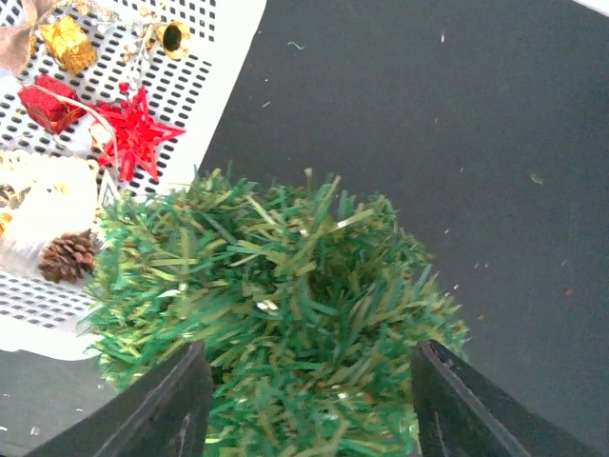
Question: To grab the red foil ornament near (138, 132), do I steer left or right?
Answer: left

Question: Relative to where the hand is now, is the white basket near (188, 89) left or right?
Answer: left

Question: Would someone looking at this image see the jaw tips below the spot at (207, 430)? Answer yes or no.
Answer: no

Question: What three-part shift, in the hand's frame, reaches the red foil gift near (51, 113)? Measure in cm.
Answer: left 22.9 cm, up 2.1 cm and forward 26.3 cm

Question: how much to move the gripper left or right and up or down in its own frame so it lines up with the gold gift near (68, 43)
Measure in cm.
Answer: left 22.4 cm and up 7.8 cm

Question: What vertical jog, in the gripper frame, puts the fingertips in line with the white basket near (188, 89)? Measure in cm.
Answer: up 3.3 cm

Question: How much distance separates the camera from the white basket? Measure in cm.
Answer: around 39.3 cm

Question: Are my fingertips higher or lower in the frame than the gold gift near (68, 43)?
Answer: lower

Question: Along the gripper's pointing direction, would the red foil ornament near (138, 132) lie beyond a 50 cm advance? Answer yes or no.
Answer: no

